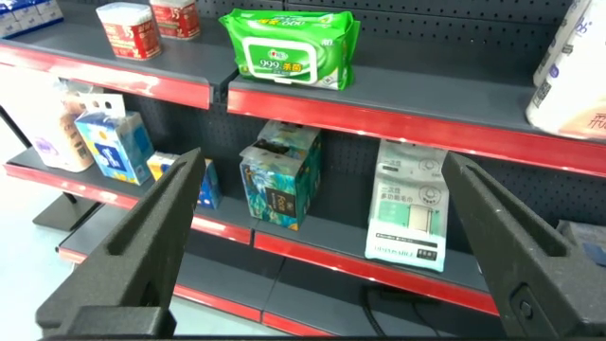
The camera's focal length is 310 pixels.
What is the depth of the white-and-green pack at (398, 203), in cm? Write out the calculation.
True span ≈ 17.2 cm
Endpoints: (372, 200), (447, 211)
Span in the image = √((447 − 372)² + (211 − 200)²) = 76 px
Distance = focal length × true span ÷ span in the image = 310 × 17.2 ÷ 76 = 70.2 cm
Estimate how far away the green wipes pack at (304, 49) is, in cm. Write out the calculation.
True span ≈ 18.5 cm
Endpoints: (233, 47), (354, 51)
Span in the image = √((354 − 233)² + (51 − 47)²) = 121 px
Distance = focal length × true span ÷ span in the image = 310 × 18.5 ÷ 121 = 47.4 cm
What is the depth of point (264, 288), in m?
1.012
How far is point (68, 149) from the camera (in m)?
0.856
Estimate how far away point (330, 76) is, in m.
0.473
